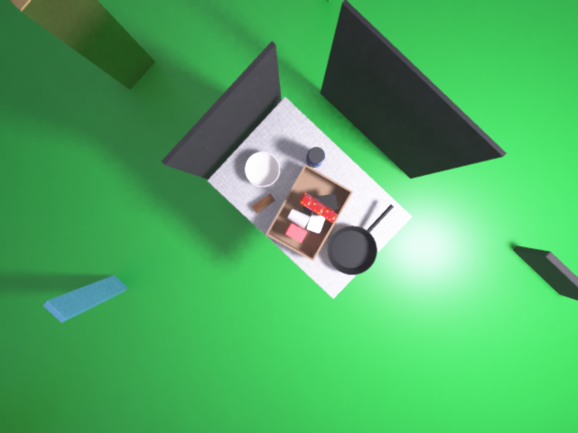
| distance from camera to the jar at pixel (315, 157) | 139 cm |
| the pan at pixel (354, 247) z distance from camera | 153 cm |
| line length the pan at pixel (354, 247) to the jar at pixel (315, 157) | 49 cm |
